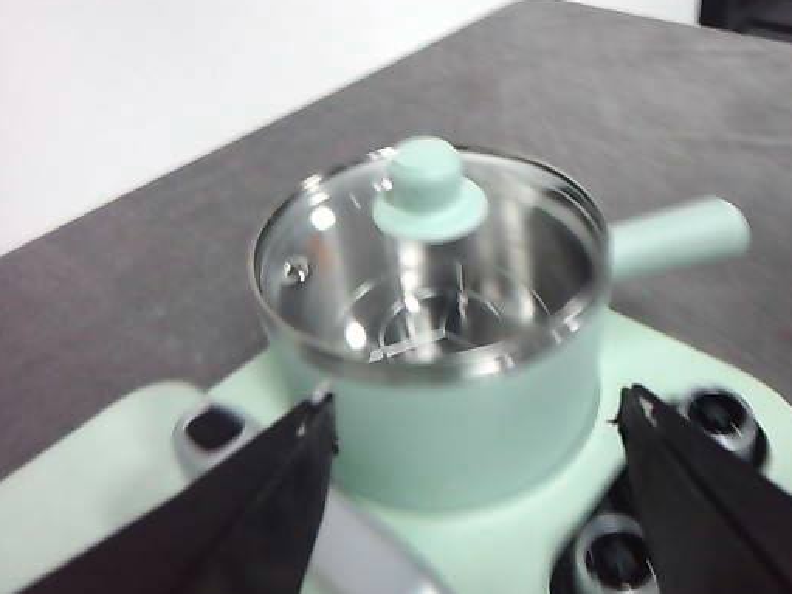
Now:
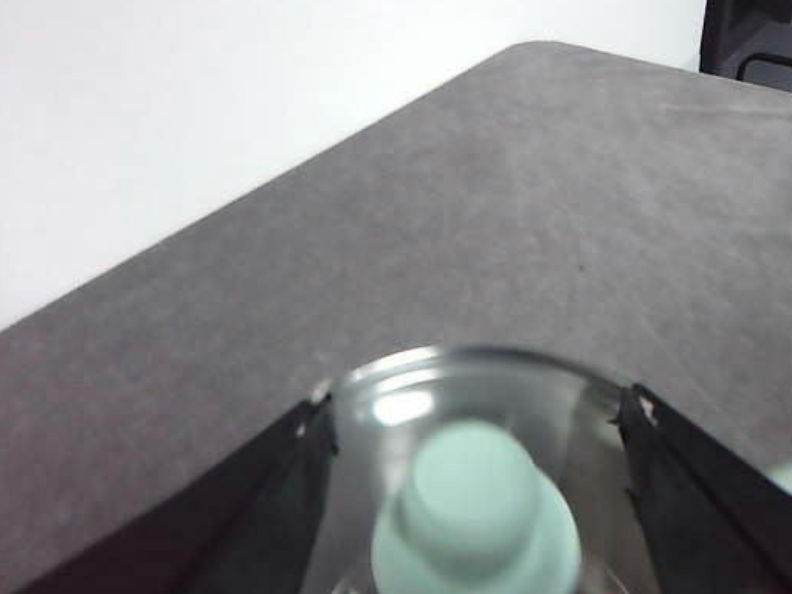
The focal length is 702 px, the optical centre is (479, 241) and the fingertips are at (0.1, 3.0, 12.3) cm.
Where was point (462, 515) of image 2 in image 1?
[419, 172]
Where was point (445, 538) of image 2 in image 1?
[408, 175]
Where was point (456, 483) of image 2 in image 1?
[417, 159]
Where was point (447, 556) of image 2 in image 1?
[409, 187]
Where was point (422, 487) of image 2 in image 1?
[399, 159]
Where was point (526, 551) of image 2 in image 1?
[454, 203]
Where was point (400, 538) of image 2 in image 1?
[388, 203]
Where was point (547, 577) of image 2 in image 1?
[465, 214]
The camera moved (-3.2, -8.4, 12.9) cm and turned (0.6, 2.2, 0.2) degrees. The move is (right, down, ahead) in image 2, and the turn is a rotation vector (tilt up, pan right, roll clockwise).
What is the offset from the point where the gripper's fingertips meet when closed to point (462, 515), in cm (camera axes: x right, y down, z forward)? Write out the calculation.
Same point in image 1: (419, 172)
Lens distortion: small
Corrected for the turn = (419, 172) rotated by (-0.6, -2.2, -0.2) degrees = (392, 179)
Disparity in y = 179 − 515 = -336 px
Pixels from centre = 179 − 241 = -62 px
Depth = (focal length × move down − pixels from centre × move ahead) ÷ disparity = (702 × (-8.4) − (-62) × 12.9) ÷ (-336) = (-5896.8 − (-799.8)) ÷ (-336) = -5097 ÷ (-336) = 15.2 cm
Right of the camera = (x − centre x) × depth ÷ focal length = (462 − 479) × 15.2 ÷ 702 = -0.4 cm
Down from the camera = (y − centre y) × depth ÷ focal length = (515 − 241) × 15.2 ÷ 702 = 5.9 cm
From the fingertips = (right, down, depth) − fingertips = (-0.4, 5.9, 15.2) − (0.1, 3.0, 12.3) = (-0.5, 2.9, 2.9) cm
If I closed now, would that point be between the fingertips? no
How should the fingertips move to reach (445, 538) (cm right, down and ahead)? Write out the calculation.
Same point in image 1: (408, 175)
Lens distortion: small
Corrected for the turn = (408, 175) rotated by (-0.6, -2.2, -0.2) degrees = (381, 182)
Disparity in y = 182 − 538 = -356 px
Pixels from centre = 182 − 241 = -59 px
Depth = (focal length × move down − pixels from centre × move ahead) ÷ disparity = (702 × (-8.4) − (-59) × 12.9) ÷ (-356) = (-5896.8 − (-761.1)) ÷ (-356) = -5135.7 ÷ (-356) = 14.4 cm
Right of the camera = (x − centre x) × depth ÷ focal length = (445 − 479) × 14.4 ÷ 702 = -0.7 cm
Down from the camera = (y − centre y) × depth ÷ focal length = (538 − 241) × 14.4 ÷ 702 = 6.1 cm
From the fingertips = (right, down, depth) − fingertips = (-0.7, 6.1, 14.4) − (0.1, 3.0, 12.3) = (-0.8, 3.1, 2.1) cm
If I closed now, would that point be between the fingertips? no
